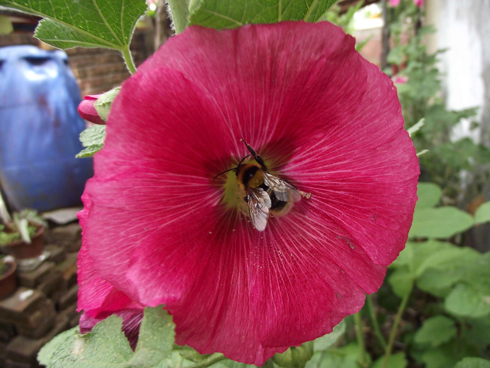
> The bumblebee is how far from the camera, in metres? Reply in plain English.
Roughly 0.139 metres.
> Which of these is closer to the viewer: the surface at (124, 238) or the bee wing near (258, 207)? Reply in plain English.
Should be the surface at (124, 238).
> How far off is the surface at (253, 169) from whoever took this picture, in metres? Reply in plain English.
Its depth is about 0.142 metres.
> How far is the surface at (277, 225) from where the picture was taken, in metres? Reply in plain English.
Roughly 0.139 metres.
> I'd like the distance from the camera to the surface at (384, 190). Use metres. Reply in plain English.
Maybe 0.126 metres.
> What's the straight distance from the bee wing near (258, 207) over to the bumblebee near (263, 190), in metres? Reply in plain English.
approx 0.006 metres
